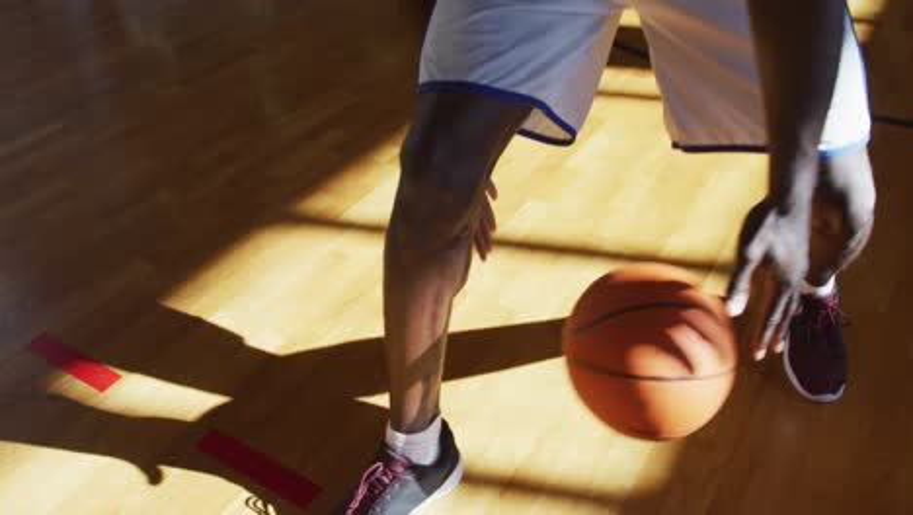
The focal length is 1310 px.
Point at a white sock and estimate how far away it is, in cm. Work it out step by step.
Pixel: (416, 443)
Edge pixels: (387, 443), (439, 441)
Size in pixels = √((439 - 387)² + (443 - 441)²) = 52 px
True size ≈ 7.6 cm
Depth = focal length × true size / size in pixels = 1310 × 7.6 / 52 = 191.5 cm
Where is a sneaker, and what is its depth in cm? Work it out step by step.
Pixel: (816, 350)
Edge pixels: (816, 297), (818, 400)
Size in pixels = √((818 - 816)² + (400 - 297)²) = 103 px
True size ≈ 16.9 cm
Depth = focal length × true size / size in pixels = 1310 × 16.9 / 103 = 214.9 cm
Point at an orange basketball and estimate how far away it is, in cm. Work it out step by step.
Pixel: (650, 352)
Edge pixels: (594, 283), (709, 420)
Size in pixels = √((709 - 594)² + (420 - 283)²) = 179 px
True size ≈ 23.7 cm
Depth = focal length × true size / size in pixels = 1310 × 23.7 / 179 = 173.4 cm
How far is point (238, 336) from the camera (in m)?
2.261
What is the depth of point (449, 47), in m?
1.710
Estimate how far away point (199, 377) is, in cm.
216.8
